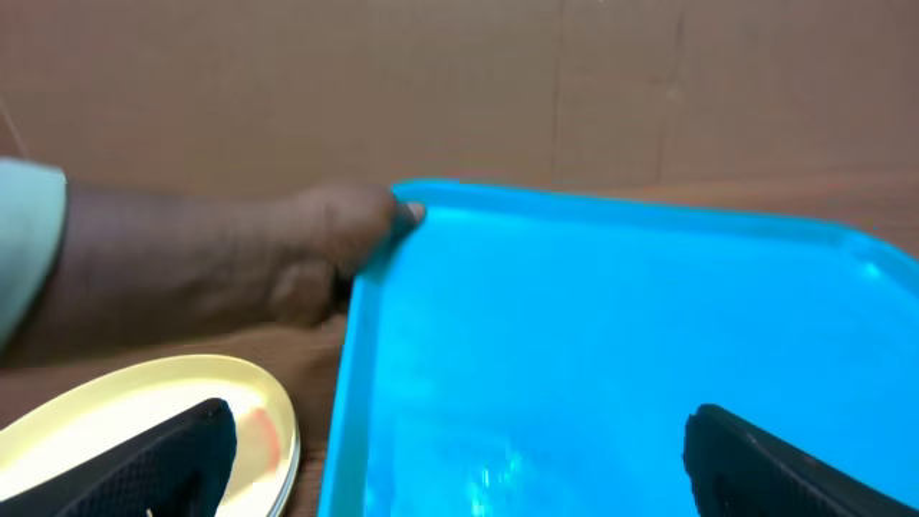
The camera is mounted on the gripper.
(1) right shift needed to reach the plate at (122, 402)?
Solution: No.
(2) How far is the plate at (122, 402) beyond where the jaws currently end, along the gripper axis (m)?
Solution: 0.158 m.
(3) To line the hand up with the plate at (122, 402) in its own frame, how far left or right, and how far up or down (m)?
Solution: Left by 0.221 m, then down by 0.145 m.
